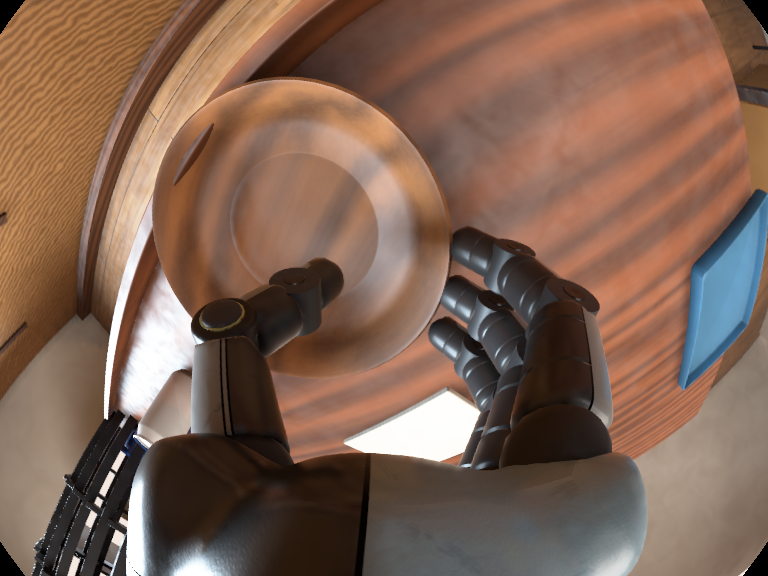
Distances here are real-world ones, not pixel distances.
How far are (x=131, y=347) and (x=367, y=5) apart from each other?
1.638 ft

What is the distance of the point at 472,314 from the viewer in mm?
139

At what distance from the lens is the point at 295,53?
4.49 inches

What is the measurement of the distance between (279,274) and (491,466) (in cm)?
12.2

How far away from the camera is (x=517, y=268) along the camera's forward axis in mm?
105

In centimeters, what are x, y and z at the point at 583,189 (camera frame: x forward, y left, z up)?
(16.1, -14.9, 7.3)

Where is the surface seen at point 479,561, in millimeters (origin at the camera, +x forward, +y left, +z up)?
(17, -9, -27)

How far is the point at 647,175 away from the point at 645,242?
0.06 metres

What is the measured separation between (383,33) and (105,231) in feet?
6.59

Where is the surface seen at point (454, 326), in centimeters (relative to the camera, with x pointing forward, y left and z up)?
(16.4, -4.3, -2.3)

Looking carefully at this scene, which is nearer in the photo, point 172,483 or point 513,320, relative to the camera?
point 172,483

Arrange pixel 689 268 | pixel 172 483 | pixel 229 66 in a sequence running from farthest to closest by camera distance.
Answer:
pixel 229 66 → pixel 689 268 → pixel 172 483

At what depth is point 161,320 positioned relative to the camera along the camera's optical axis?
0.26 m

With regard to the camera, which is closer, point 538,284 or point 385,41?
point 538,284

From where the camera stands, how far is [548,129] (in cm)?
14.3

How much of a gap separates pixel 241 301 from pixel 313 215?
9.2 cm

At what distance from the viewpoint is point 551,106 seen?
13.4 cm

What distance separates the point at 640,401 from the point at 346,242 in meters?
0.54

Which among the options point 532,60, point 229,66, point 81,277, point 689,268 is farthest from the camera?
point 81,277

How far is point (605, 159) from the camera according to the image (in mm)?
145

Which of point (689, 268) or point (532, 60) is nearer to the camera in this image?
point (532, 60)

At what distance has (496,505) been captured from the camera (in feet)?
0.08

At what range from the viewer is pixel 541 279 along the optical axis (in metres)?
0.09
